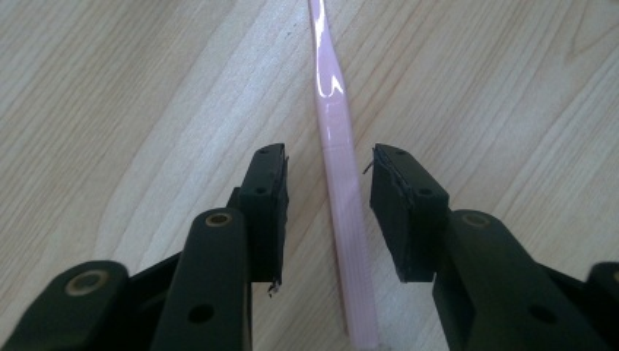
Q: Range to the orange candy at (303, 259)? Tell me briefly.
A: I can't spot any orange candy.
Q: Tell me how far into the scene the pink toothbrush at (340, 168) sits, measured from the camera. Answer in a sentence.
A: The pink toothbrush at (340, 168) has a depth from the camera of 13 centimeters.
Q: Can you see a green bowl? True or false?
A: false
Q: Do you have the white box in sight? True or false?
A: false
